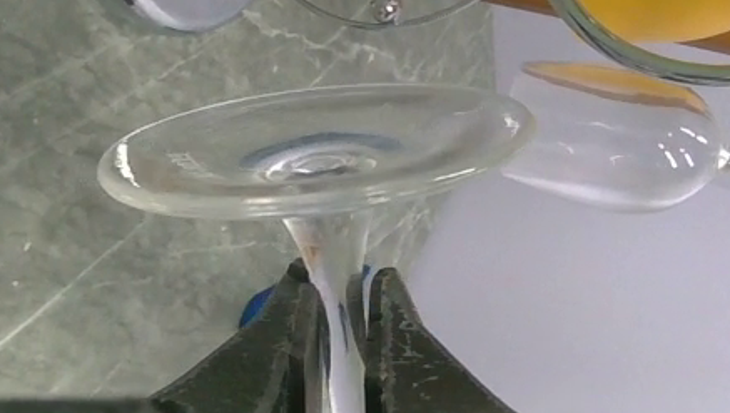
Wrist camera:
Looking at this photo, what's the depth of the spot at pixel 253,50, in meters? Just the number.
0.439

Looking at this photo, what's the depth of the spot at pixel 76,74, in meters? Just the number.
0.323

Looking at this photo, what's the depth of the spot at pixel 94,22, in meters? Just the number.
0.324

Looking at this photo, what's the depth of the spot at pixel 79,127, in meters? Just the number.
0.335

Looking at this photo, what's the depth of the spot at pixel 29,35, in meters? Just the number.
0.296

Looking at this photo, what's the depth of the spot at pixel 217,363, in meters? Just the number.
0.094

